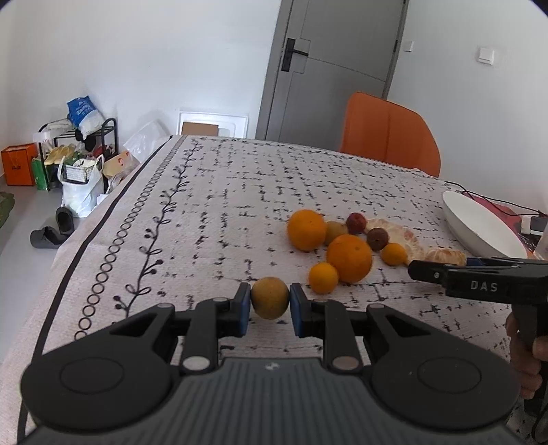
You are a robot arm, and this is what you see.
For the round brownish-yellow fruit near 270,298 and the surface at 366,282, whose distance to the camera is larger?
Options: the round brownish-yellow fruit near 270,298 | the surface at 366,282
the surface at 366,282
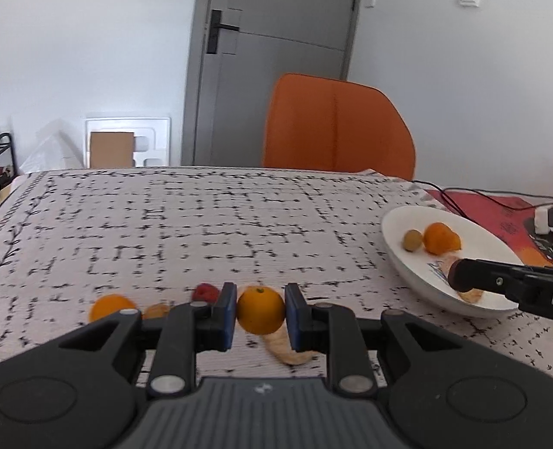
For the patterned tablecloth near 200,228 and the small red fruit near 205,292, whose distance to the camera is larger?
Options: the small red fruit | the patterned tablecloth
the patterned tablecloth
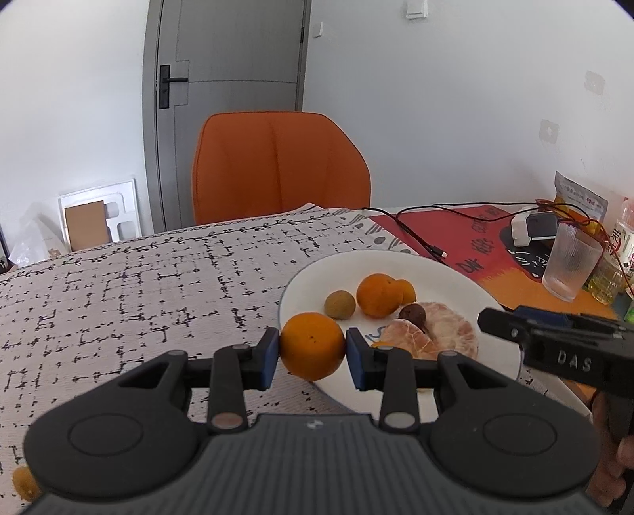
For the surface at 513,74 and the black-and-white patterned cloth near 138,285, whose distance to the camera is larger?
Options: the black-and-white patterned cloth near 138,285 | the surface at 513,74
the surface at 513,74
